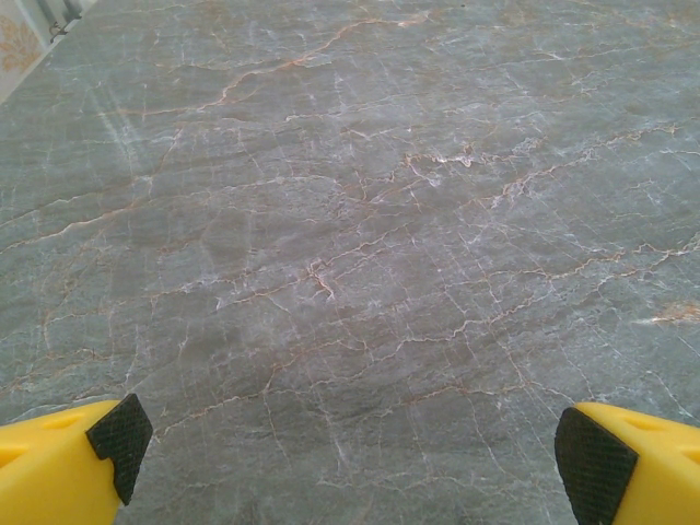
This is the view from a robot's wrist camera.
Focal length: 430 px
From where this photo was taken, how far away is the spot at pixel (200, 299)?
Looking through the camera, the spot at pixel (200, 299) is about 0.188 m away.
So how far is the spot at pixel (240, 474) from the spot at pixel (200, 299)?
distance from the spot at pixel (240, 474) to the spot at pixel (200, 299) is roughly 0.076 m
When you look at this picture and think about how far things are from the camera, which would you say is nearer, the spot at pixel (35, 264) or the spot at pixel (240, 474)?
Looking at the spot at pixel (35, 264) and the spot at pixel (240, 474), what sits nearer the lens is the spot at pixel (240, 474).
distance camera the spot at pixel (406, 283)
In camera coordinates, the spot at pixel (406, 283) has a depth of 0.191 m.
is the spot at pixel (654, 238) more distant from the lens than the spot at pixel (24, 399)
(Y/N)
Y
